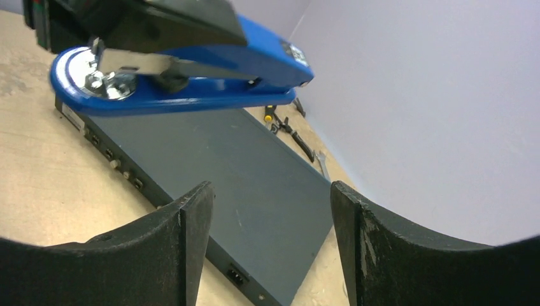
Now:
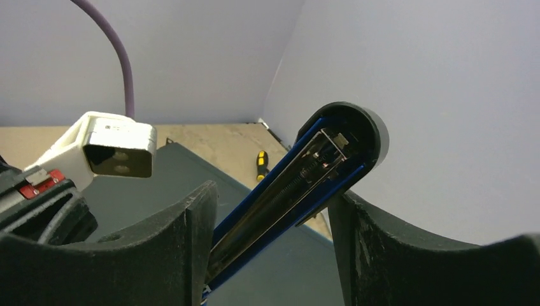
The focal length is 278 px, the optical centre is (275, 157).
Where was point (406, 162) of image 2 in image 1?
[406, 122]
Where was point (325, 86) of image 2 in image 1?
[341, 45]
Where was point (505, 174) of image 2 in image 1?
[492, 139]
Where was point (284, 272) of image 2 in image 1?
[283, 190]
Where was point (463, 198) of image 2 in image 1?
[451, 159]
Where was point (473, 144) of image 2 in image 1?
[470, 110]
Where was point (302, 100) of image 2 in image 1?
[317, 57]
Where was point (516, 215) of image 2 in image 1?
[493, 176]
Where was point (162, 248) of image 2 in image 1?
on the gripper
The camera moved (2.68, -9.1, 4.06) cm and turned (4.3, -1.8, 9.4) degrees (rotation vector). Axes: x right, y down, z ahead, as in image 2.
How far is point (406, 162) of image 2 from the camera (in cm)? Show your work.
Same point in image 1: (406, 122)
Lens distortion: small
With the camera's turn undone = (406, 122) rotated by (-4.3, 1.8, -9.4) degrees = (410, 121)
Disparity in y = 121 − 162 = -41 px
Pixels from centre = 121 − 157 = -36 px
Depth = (focal length × move down − pixels from centre × move ahead) ÷ disparity = (278 × (-9.1) − (-36) × 4.06) ÷ (-41) = (-2529.8 − (-146.16)) ÷ (-41) = -2383.64 ÷ (-41) = 58.1 cm
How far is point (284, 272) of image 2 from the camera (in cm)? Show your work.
Same point in image 1: (283, 190)
Lens distortion: small
With the camera's turn undone = (283, 190) rotated by (-4.3, 1.8, -9.4) degrees = (299, 209)
Disparity in y = 209 − 272 = -63 px
Pixels from centre = 209 − 157 = 52 px
Depth = (focal length × move down − pixels from centre × move ahead) ÷ disparity = (278 × (-9.1) − 52 × 4.06) ÷ (-63) = (-2529.8 − 211.12) ÷ (-63) = -2740.92 ÷ (-63) = 43.5 cm
